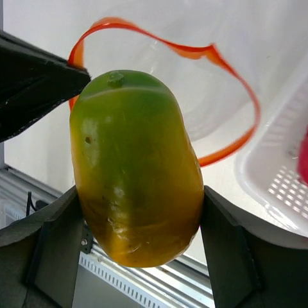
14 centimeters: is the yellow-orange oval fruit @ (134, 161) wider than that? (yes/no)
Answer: No.
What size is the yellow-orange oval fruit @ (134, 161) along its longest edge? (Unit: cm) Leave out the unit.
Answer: 9.4
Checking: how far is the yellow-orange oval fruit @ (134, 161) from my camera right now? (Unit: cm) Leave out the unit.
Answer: 10.3
